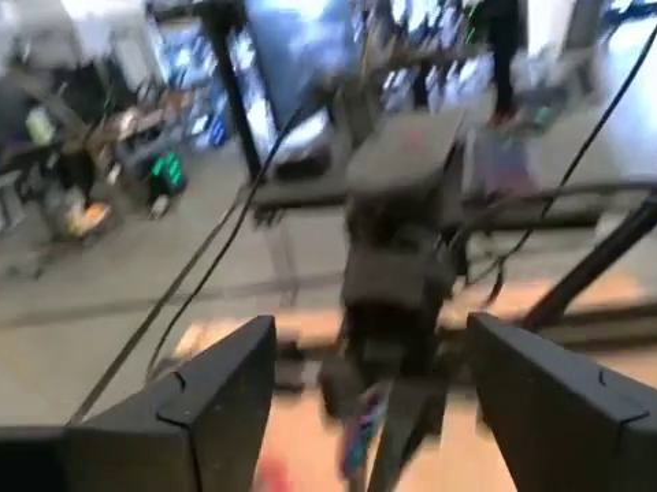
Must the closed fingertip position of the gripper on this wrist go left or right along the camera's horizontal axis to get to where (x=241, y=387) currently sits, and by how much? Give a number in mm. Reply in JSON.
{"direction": "left", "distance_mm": 25}

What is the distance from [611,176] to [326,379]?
788 millimetres

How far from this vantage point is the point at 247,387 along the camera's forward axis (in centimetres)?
8.1

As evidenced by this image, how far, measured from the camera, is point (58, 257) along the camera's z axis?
3847 millimetres

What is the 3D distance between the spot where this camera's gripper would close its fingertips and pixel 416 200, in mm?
175

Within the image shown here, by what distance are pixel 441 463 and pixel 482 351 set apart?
1.406 ft

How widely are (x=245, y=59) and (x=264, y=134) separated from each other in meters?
0.16

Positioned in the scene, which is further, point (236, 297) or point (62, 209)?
point (62, 209)

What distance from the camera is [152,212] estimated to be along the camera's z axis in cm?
427.4

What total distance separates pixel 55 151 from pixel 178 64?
6.337 ft

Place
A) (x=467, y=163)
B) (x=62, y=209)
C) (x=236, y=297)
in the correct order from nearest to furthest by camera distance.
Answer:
(x=467, y=163), (x=236, y=297), (x=62, y=209)

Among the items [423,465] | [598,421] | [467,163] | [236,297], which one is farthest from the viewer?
[236,297]

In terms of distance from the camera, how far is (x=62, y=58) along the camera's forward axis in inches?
181.04

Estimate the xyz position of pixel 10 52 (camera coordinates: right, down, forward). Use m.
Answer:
(-3.179, -1.934, 4.383)

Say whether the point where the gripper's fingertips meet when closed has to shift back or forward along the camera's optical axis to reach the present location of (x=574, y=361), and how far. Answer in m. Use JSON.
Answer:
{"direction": "back", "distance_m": 0.033}

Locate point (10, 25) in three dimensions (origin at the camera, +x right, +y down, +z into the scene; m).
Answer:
(-3.184, -2.211, 4.393)

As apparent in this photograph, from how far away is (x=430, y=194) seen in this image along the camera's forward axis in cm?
27.4

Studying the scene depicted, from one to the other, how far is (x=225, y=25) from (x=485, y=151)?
61.5 cm

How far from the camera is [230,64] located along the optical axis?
90.9cm

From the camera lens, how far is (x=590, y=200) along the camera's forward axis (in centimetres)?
74.2

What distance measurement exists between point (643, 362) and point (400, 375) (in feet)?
1.40

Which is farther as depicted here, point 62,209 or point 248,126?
point 62,209

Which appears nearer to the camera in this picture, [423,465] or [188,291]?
[423,465]

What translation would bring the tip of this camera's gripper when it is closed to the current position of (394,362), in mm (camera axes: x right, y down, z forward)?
(29, 49, 150)

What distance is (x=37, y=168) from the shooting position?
12.064ft

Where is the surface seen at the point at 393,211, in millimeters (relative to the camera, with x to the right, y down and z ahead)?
(40, -22, 276)

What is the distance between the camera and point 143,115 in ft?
15.04
